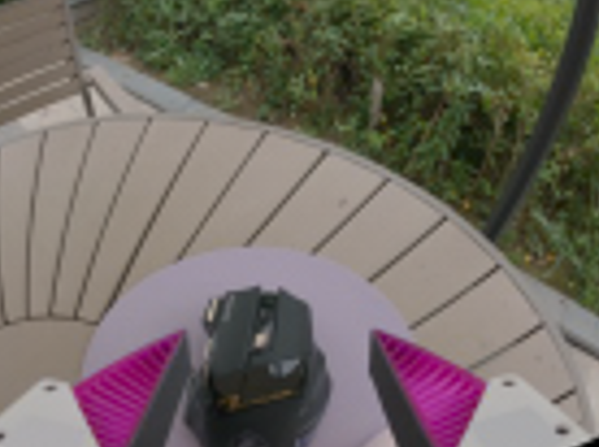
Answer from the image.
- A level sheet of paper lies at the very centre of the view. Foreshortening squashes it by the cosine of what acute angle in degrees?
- About 43 deg.
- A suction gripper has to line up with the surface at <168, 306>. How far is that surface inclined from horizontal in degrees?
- About 1 deg.
